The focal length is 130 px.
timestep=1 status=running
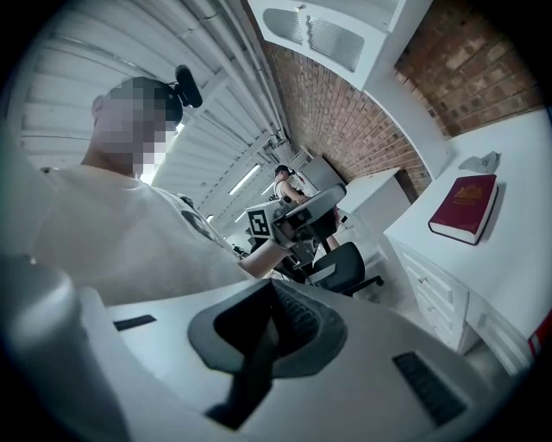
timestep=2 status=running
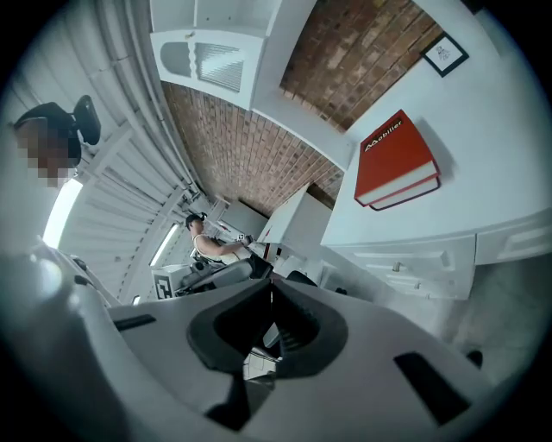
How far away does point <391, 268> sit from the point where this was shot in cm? 32 cm
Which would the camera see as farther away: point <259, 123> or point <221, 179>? point <221, 179>
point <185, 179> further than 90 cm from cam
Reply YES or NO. YES
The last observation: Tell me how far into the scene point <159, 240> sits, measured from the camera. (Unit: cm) 265 cm
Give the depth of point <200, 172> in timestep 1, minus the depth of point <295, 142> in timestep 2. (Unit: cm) 170 cm
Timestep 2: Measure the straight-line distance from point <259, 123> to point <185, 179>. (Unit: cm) 210 cm
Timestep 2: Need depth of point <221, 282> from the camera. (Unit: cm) 18 cm
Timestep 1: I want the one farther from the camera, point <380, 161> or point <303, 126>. point <303, 126>
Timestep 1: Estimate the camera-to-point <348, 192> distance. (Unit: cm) 155 cm
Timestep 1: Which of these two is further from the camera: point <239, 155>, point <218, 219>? point <218, 219>
